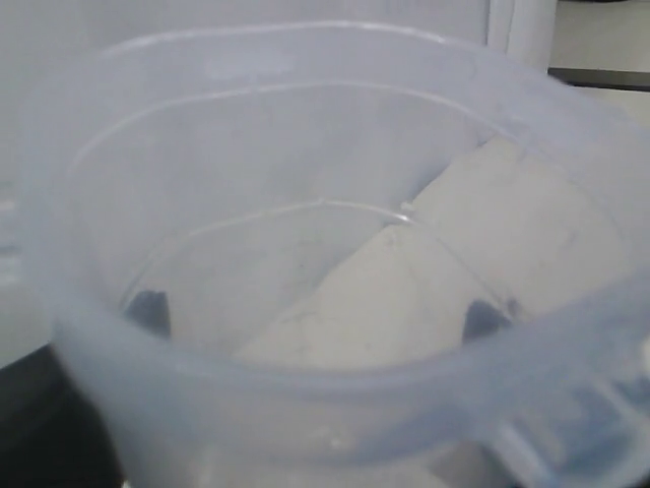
- distance from point (419,22) to point (494,15) (centimeters): 14.5
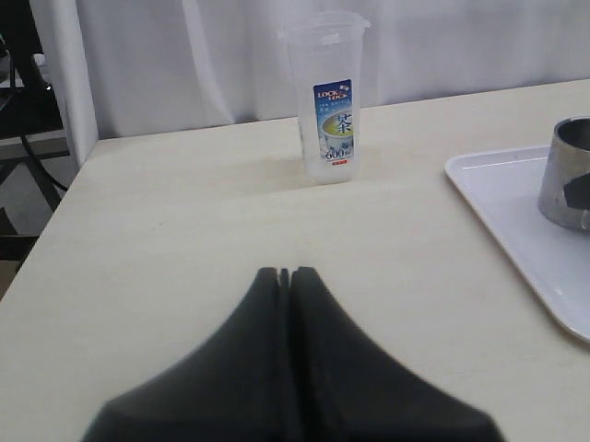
- distance from the jug at (329,102) to the cup at (567,176) (centimeters): 22.1
